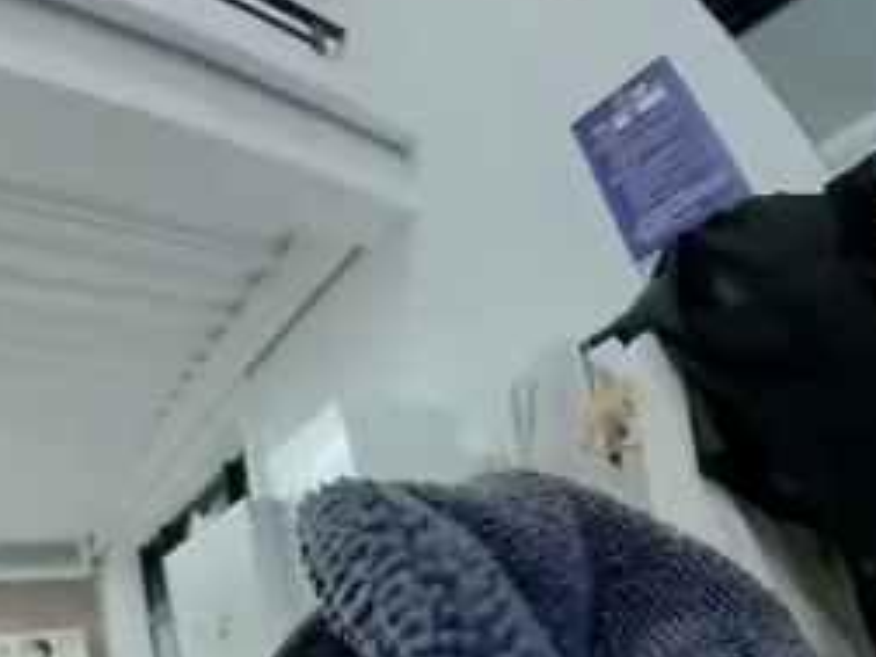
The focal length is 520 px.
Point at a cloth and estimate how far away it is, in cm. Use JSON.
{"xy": [874, 380], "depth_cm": 48.8}
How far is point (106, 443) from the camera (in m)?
3.00
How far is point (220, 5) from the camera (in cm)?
123.3
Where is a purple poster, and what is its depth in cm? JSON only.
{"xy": [665, 168], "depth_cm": 109.5}
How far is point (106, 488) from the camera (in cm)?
364.2
